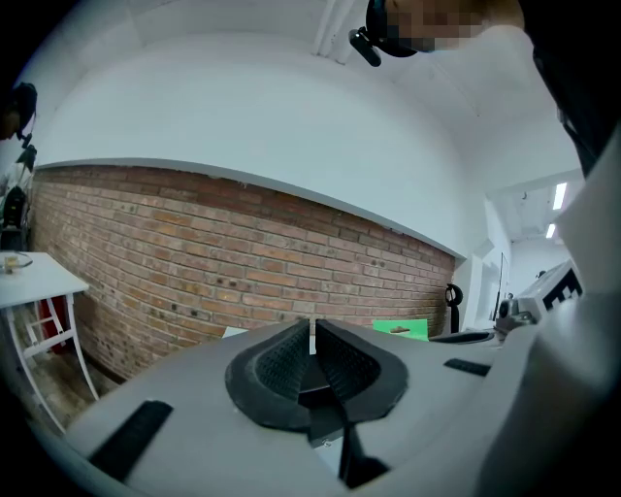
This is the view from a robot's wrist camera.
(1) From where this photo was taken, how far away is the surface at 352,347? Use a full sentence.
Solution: The picture puts the surface at 352,347 at a depth of 70 millimeters.
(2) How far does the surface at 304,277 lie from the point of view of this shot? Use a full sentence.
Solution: In this image, the depth of the surface at 304,277 is roughly 701 millimeters.
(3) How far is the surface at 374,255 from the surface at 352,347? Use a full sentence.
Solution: The real-world distance between the surface at 374,255 and the surface at 352,347 is approximately 840 millimeters.
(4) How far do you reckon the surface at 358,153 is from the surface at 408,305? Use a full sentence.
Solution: The segment joining the surface at 358,153 and the surface at 408,305 has a length of 1056 millimeters.
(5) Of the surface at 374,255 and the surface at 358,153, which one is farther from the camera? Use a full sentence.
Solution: Looking at the surface at 358,153 and the surface at 374,255, the one further back is the surface at 374,255.
